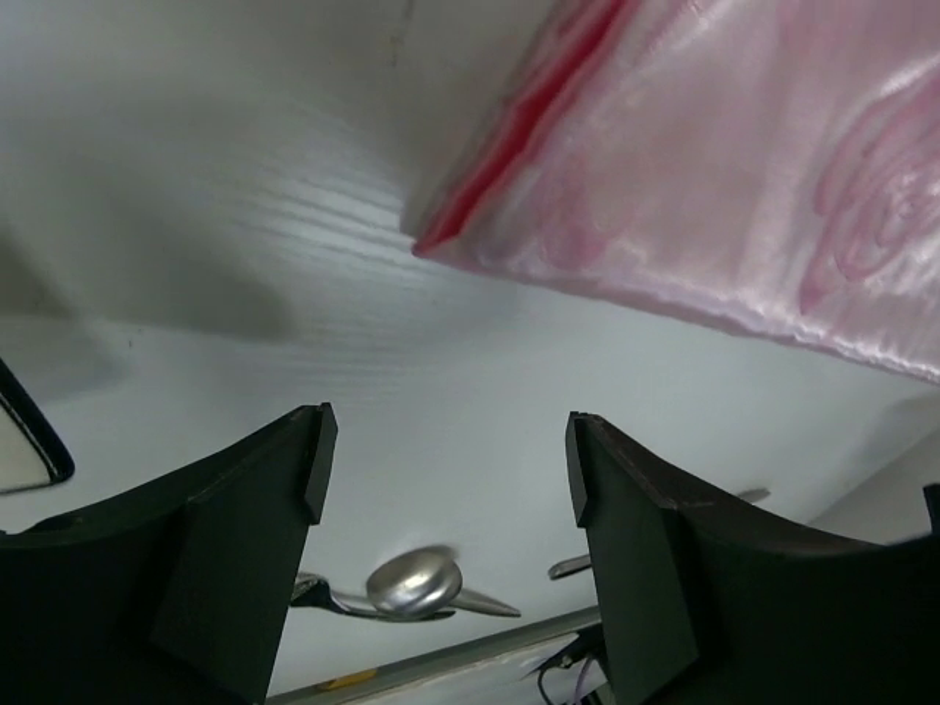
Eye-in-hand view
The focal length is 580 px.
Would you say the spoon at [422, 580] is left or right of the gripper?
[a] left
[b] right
[a] left
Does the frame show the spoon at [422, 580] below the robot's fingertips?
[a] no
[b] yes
[b] yes
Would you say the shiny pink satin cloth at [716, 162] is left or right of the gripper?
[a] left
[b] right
[b] right
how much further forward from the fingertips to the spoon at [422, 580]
0.7in.
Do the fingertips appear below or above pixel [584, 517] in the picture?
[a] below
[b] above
[b] above
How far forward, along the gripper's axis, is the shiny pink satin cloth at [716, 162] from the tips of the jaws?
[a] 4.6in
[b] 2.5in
[b] 2.5in
